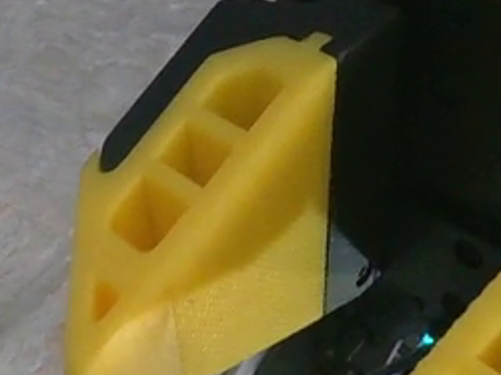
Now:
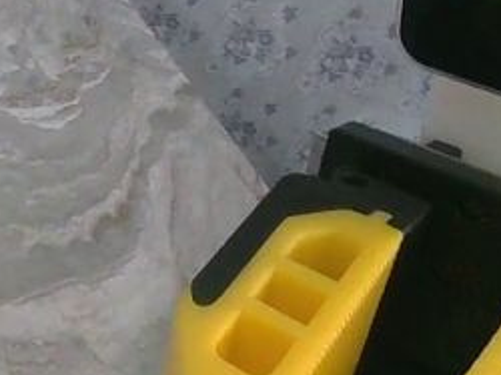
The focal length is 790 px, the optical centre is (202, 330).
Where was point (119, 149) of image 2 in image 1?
out of view
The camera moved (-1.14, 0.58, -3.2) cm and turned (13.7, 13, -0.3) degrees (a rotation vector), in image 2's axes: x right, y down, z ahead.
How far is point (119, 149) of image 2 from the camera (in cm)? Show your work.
Match in image 1: out of view, so can't triangulate
Depth: about 57.1 cm
